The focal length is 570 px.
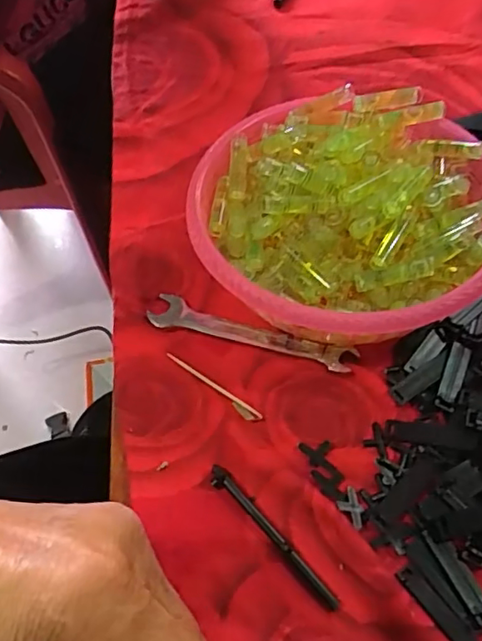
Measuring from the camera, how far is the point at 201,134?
0.414 meters

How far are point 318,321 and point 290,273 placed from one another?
0.049m

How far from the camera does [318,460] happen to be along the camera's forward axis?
28.1cm

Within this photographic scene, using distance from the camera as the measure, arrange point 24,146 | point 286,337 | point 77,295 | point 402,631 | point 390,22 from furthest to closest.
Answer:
point 77,295, point 24,146, point 390,22, point 286,337, point 402,631

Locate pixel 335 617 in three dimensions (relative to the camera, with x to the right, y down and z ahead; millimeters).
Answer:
(40, 126, 242)

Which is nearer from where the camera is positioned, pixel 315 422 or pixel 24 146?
pixel 315 422

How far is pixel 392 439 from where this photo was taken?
285mm

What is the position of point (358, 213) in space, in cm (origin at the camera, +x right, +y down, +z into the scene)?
(6.3, -5.8, 31.3)

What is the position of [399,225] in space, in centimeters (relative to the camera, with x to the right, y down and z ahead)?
(8.5, -5.1, 31.3)

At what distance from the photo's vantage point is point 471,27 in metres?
0.477

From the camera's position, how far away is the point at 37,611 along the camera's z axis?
14.2 centimetres

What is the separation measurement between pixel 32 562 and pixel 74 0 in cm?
60.8

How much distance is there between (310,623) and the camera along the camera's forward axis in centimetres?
24.0

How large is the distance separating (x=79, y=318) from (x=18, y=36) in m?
0.471

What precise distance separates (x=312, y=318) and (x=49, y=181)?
0.474m

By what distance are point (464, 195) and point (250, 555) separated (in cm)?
21.8

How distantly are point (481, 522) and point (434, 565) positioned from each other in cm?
2.8

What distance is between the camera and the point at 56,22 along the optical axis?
58.3 cm

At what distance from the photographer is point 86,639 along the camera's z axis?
142 mm

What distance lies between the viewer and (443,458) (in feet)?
0.904

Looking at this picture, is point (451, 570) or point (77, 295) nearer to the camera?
point (451, 570)

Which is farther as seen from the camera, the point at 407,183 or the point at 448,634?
the point at 407,183

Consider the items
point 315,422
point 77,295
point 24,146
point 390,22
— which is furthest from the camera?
point 77,295
